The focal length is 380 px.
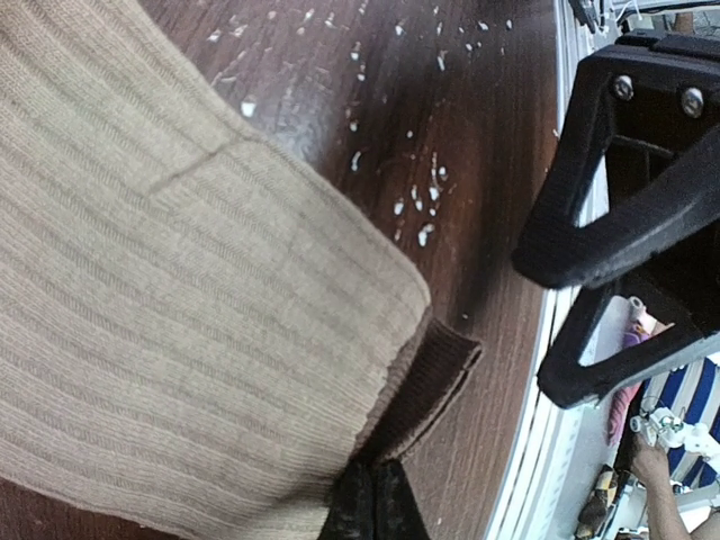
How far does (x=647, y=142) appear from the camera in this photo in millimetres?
85

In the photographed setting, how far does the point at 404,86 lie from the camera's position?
10.0cm

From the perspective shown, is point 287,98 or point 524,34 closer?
point 287,98

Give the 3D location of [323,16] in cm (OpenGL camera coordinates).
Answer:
(-1.2, 6.7, -7.9)

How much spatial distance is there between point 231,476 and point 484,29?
7.07 inches

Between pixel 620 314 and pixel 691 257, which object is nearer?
pixel 691 257

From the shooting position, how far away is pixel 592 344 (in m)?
0.256

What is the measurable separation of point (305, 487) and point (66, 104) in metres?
0.094

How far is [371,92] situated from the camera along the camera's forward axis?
0.092 meters

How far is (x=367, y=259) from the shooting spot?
9.1 cm

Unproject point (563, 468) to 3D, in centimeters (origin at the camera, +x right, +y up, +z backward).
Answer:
(14.9, -14.4, -24.2)

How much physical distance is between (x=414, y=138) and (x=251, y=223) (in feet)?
0.194

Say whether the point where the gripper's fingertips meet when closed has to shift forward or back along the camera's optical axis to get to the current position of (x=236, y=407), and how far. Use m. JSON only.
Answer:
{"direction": "back", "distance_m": 0.023}

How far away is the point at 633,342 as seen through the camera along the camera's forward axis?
374 millimetres

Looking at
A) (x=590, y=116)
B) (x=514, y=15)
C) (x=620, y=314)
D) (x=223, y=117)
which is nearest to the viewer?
(x=223, y=117)

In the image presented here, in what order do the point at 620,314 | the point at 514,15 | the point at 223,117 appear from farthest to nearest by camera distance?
1. the point at 620,314
2. the point at 514,15
3. the point at 223,117

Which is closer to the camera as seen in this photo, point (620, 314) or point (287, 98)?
point (287, 98)

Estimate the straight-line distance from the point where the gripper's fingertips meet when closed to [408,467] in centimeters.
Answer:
2.5

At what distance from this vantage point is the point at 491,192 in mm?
137

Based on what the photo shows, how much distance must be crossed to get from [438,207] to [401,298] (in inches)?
1.32

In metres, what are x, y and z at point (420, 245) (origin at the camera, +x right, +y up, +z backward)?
(0.015, 0.010, -0.109)

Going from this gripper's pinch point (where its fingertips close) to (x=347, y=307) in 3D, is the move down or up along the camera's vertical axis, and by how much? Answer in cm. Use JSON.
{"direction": "up", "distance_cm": 4.7}

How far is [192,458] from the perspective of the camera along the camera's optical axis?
2.50 inches

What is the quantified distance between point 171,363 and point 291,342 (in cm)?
2.6

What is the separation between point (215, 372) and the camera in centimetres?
6.7

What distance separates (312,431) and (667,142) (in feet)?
0.396

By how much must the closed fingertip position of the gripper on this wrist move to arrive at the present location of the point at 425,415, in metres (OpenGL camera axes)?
(0.014, 0.017, -0.003)
